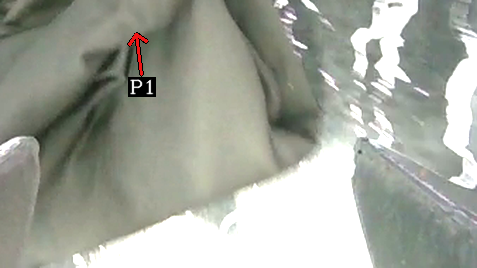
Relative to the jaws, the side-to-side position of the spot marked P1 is 2.5 cm to the left.
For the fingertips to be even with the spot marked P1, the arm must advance 9.5 cm.
